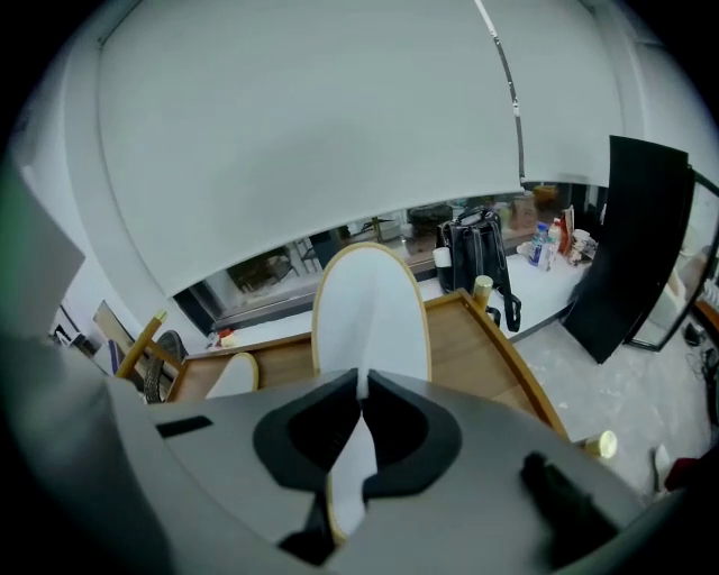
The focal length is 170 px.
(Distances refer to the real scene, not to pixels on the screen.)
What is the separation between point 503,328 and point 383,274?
702 mm

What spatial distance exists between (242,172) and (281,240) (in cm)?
25.9

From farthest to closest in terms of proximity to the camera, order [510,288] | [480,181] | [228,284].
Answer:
[228,284] > [510,288] > [480,181]

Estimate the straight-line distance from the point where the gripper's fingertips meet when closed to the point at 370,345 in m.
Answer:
0.03

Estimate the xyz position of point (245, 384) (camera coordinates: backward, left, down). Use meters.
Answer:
(-0.227, 0.194, 0.161)

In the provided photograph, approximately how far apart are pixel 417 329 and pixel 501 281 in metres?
0.64

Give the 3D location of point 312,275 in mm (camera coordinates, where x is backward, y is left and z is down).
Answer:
(-1019, 305, -76)

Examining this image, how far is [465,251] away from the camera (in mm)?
535

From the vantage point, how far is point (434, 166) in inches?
17.78

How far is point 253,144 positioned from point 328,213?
1.066 feet

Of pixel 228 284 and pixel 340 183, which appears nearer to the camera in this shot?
pixel 340 183

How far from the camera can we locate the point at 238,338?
798 mm

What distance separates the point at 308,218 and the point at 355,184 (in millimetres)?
182

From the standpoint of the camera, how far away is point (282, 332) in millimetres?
756

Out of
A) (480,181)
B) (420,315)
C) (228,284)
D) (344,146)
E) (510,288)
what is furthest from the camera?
(228,284)

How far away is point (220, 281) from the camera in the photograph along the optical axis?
1031 millimetres

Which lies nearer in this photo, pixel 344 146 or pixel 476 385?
pixel 476 385

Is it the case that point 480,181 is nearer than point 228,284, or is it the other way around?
point 480,181

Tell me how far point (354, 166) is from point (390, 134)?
0.484 ft

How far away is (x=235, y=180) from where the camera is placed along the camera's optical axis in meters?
0.41

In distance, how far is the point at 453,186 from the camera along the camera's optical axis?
19.27 inches

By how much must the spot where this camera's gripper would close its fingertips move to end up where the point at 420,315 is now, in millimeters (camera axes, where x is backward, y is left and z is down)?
(-33, -57, -30)

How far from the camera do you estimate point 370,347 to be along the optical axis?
130 millimetres

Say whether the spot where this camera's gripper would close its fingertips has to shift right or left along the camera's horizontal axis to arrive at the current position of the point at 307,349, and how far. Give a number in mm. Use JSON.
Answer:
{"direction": "left", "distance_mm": 85}

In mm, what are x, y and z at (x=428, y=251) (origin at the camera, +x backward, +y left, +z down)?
(-910, -373, -209)

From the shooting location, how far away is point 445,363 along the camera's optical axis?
0.18m

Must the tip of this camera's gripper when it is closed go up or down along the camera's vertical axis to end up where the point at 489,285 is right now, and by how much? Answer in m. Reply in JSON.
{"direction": "up", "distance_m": 0.056}
